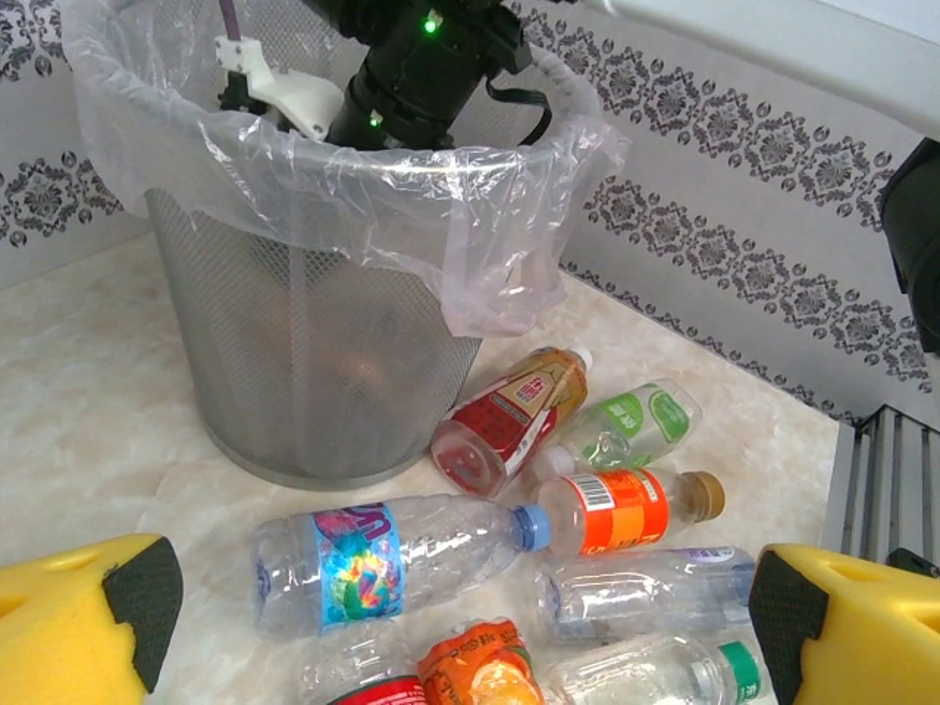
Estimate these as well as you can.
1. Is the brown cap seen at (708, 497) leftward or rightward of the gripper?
I'd say right.
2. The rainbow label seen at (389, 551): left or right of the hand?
The answer is left.
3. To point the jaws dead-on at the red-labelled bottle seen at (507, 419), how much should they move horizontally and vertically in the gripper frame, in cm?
The in-plane displacement from the gripper axis to the red-labelled bottle seen at (507, 419) amounts to 3.2 cm right and 16.0 cm down.
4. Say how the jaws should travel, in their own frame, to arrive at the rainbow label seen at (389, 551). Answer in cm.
Measured from the fingertips in the gripper frame, the rainbow label seen at (389, 551) lies 4.3 cm left, 17.8 cm down and 18.4 cm forward.
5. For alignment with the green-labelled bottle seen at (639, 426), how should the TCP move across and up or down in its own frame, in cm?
It's 14.4 cm right and 18.7 cm down in the gripper's frame.
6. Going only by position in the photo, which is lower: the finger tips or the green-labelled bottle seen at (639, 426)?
The finger tips are lower in the photo.
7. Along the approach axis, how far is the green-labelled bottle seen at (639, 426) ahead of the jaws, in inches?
The green-labelled bottle seen at (639, 426): 13.1 in.
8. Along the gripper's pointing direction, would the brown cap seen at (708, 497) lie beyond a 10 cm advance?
Yes
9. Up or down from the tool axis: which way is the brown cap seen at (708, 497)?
In the end effector's frame, the vertical direction toward the brown cap seen at (708, 497) is down.
